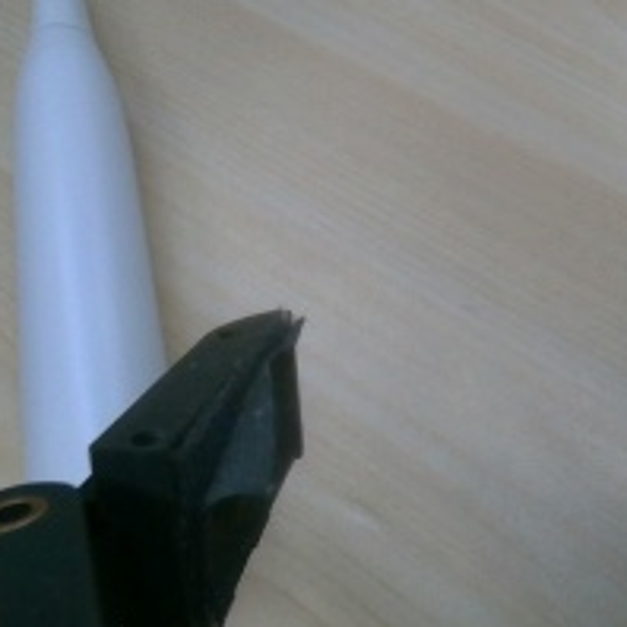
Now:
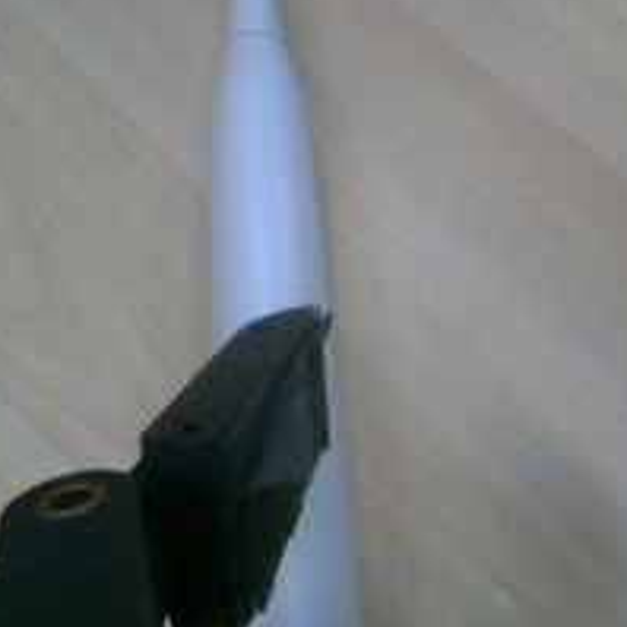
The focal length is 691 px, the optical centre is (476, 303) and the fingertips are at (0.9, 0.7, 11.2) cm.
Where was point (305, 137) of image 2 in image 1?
[118, 117]
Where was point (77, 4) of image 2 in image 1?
out of view
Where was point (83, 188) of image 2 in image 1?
out of view
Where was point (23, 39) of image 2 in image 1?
out of view
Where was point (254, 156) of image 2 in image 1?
[60, 136]
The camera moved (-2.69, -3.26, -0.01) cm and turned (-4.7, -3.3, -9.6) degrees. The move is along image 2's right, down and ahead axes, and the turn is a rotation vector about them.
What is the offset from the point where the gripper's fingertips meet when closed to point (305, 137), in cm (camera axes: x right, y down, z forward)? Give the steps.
Same point in image 1: (118, 117)
Lens distortion: small
With the camera's turn undone = (118, 117) rotated by (4.7, 3.3, 9.6) degrees = (198, 6)
Parallax in y = 6 - 137 = -131 px
Pixels from centre = 6 - 303 = -297 px
Depth = (focal length × move down - pixels from centre × move ahead) / parallax = (691 × (-3.26) - (-297) × (-0.01)) / (-131) = (-2252.66 - 2.97) / (-131) = -2255.63 / (-131) = 17.2 cm
Right of the camera = (x - centre x) × depth / focal length = (305 - 476) × 17.2 / 691 = -4.3 cm
Down from the camera = (y - centre y) × depth / focal length = (137 - 303) × 17.2 / 691 = -4.1 cm
From the fingertips = (right, down, depth) - fingertips = (-4.3, -4.1, 17.2) - (0.9, 0.7, 11.2) = (-5.2, -4.8, 6.0) cm
If I closed now, would that point be between the fingertips? no
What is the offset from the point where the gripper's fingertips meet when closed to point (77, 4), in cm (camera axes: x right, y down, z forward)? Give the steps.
Same point in image 1: out of view, so can't triangulate
Depth ≈ 19.9 cm
Right of the camera = (x - centre x) × depth / focal length = (77 - 476) × 19.9 / 691 = -11.5 cm
Down from the camera = (y - centre y) × depth / focal length = (4 - 303) × 19.9 / 691 = -8.6 cm
From the fingertips = (right, down, depth) - fingertips = (-11.5, -8.6, 19.9) - (0.9, 0.7, 11.2) = (-12.4, -9.3, 8.7) cm
If I closed now, would that point be between the fingertips? no
